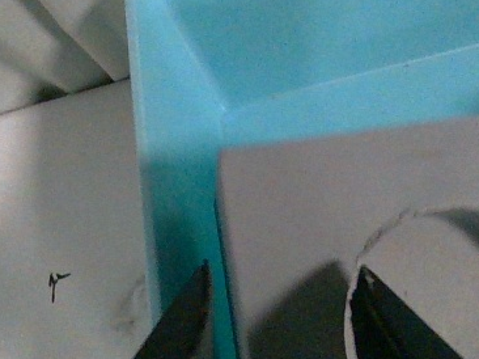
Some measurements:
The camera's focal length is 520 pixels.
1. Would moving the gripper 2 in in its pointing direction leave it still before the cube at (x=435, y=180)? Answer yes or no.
no
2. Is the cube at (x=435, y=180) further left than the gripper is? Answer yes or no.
no
